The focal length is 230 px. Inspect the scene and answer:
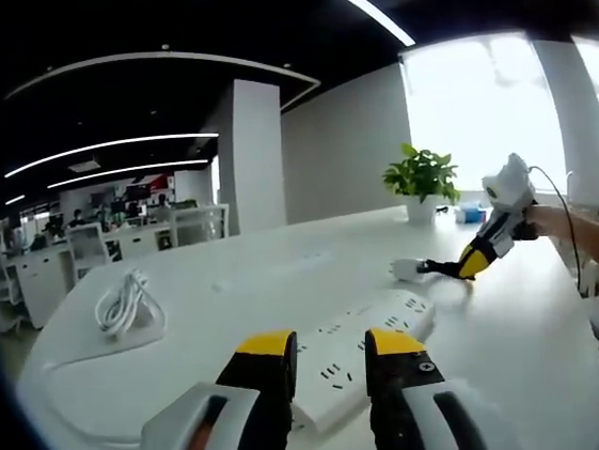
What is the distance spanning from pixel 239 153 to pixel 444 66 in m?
2.659

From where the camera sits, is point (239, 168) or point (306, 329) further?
point (239, 168)

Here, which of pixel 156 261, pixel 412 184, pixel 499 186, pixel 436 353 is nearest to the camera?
pixel 436 353

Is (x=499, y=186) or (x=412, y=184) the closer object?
(x=499, y=186)

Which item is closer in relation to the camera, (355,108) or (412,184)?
(412,184)

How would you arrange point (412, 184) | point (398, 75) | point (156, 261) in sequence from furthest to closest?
point (398, 75) > point (412, 184) > point (156, 261)

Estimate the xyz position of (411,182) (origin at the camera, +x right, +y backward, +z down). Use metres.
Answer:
(0.473, -0.866, -0.185)

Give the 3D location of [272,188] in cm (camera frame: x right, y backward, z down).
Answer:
(-36.3, -301.0, -48.6)

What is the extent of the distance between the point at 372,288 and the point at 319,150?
3144mm

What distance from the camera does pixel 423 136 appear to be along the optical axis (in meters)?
2.073

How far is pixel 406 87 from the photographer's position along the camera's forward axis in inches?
80.70

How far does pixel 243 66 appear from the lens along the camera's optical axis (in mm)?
2342

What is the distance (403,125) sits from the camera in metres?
2.202

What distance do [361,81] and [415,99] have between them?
0.837 meters

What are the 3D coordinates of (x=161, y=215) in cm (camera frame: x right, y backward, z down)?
(-179.4, -253.8, -12.6)

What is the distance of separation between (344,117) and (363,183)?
978 millimetres

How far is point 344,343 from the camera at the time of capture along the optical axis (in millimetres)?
182

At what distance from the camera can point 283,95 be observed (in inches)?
126.14

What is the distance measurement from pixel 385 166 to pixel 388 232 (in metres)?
1.980

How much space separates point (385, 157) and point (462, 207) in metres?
1.809

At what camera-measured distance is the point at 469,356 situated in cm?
14.9

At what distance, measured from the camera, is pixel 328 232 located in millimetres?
875

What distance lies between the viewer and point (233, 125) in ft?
8.548
